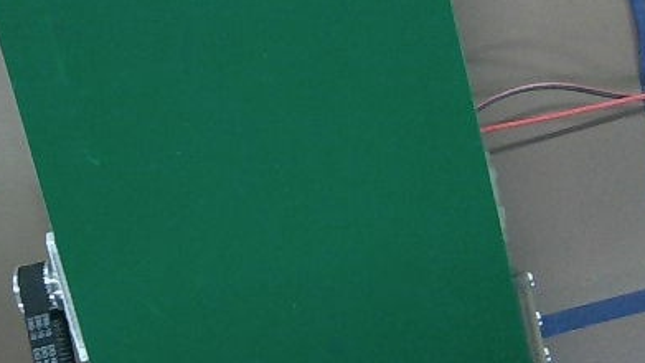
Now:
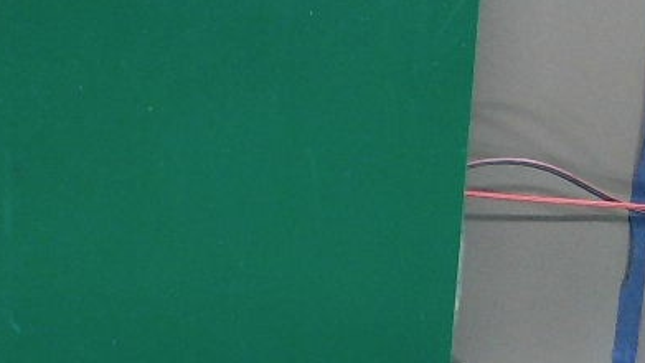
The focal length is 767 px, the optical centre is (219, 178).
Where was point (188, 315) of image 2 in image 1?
[280, 295]
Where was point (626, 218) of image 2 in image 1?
[642, 109]
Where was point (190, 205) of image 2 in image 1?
[255, 205]
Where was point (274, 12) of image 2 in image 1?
[276, 30]
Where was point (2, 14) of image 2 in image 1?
[64, 97]
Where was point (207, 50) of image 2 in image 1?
[231, 77]
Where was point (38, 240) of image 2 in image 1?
[142, 267]
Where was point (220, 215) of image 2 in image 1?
[281, 206]
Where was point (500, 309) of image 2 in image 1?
[554, 221]
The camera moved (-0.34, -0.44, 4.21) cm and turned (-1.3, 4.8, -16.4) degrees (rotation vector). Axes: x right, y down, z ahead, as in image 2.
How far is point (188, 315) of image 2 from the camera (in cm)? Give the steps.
In image 1: (280, 295)
Lens distortion: small
With the camera's turn undone = (280, 295) rotated by (1.3, -4.8, 16.4) degrees = (184, 281)
Shift in y = 281 − 315 = -34 px
Pixels from centre = 281 − 178 = 103 px
Depth = (focal length × move down − pixels from centre × move ahead) / shift = (767 × (-0.44) − 103 × 4.21) / (-34) = (-337.48 − 433.63) / (-34) = -771.11 / (-34) = 22.7 cm
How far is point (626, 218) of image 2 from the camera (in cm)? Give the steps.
In image 1: (642, 109)
Lens distortion: small
With the camera's turn undone = (642, 109) rotated by (1.3, -4.8, 16.4) degrees = (567, 203)
Shift in x = 567 − 626 = -59 px
Pixels from centre = 567 − 219 = 348 px
Depth = (focal length × move right − pixels from centre × move ahead) / shift = (767 × (-0.34) − 348 × 4.21) / (-59) = (-260.78 − 1465.08) / (-59) = -1725.86 / (-59) = 29.3 cm
